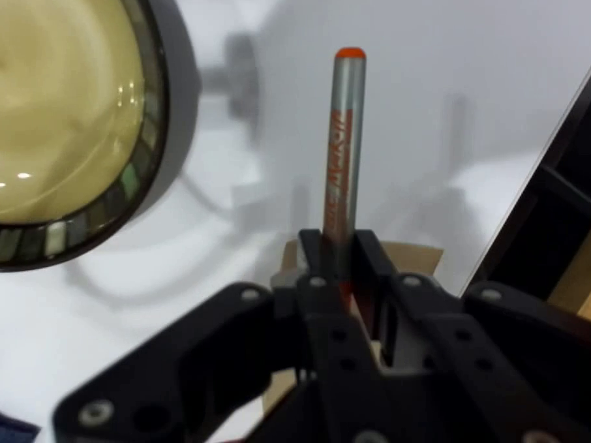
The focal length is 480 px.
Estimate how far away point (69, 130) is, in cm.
26.4
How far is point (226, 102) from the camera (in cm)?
27.5
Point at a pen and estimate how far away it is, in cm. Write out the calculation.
Position in the image: (345, 156)
Edge pixels: (326, 169), (358, 171)
Span in the image = √((358 - 326)² + (171 - 169)²) = 32 px
Real span ≈ 1.1 cm
Depth = focal length × real span / span in the image = 480 × 1.1 / 32 = 16.5 cm
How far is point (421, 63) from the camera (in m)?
0.265
